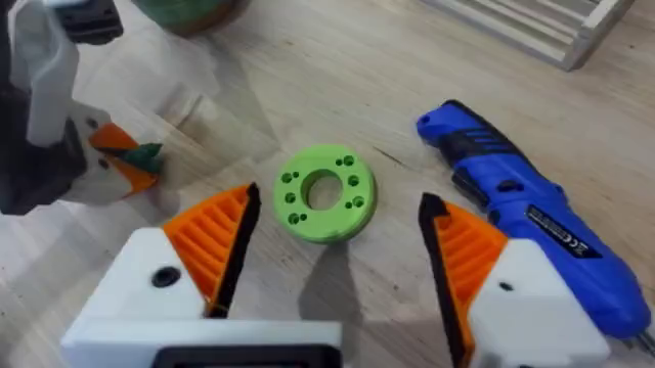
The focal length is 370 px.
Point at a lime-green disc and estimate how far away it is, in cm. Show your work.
Position in the image: (331, 225)
Endpoints: (273, 194), (375, 194)
Apparent size = 375 - 273 = 102 px
True size ~ 8.9 cm
Depth = focal length * true size / apparent size = 370 * 8.9 / 102 = 32.3 cm
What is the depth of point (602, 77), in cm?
32.0
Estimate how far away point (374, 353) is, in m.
0.289
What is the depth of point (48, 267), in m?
0.382
